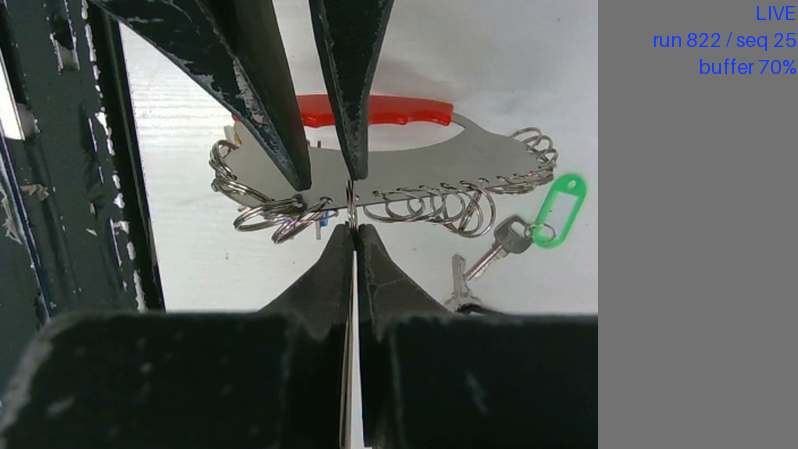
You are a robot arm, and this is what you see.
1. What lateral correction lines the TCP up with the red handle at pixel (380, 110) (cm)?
Right by 1.2 cm.
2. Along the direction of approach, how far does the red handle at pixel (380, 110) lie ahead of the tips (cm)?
Roughly 9.5 cm.
